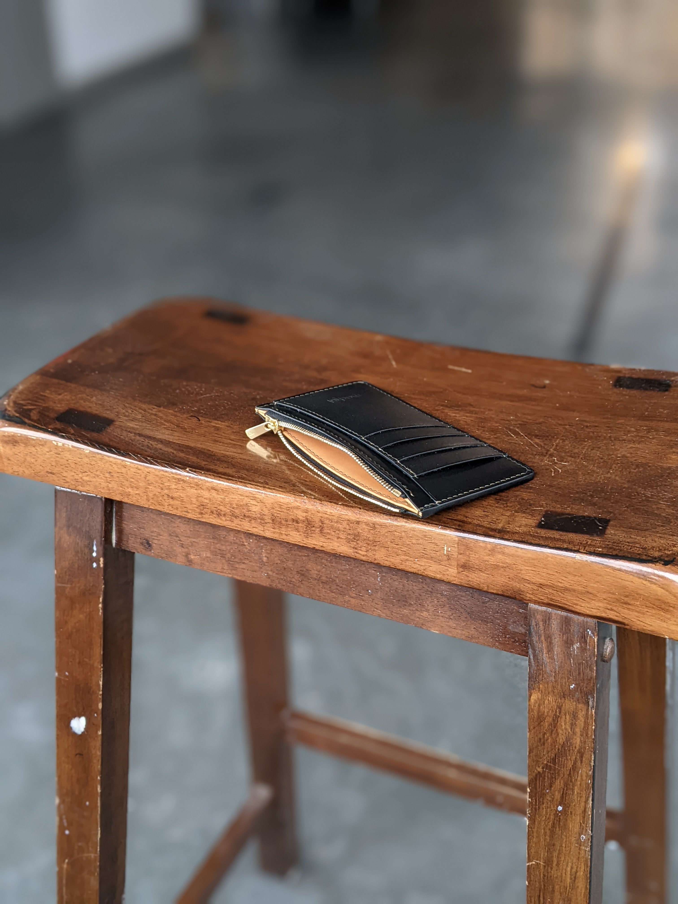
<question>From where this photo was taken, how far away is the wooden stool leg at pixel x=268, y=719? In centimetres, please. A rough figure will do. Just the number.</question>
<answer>119</answer>
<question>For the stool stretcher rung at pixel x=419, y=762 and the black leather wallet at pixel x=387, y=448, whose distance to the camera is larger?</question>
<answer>stool stretcher rung</answer>
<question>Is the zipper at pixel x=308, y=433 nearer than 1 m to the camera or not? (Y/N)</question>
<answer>Y</answer>
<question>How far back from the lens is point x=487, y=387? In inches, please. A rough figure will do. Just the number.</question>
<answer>32</answer>
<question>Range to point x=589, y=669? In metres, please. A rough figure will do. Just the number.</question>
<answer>0.69</answer>
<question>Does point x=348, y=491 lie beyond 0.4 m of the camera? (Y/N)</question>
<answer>Y</answer>
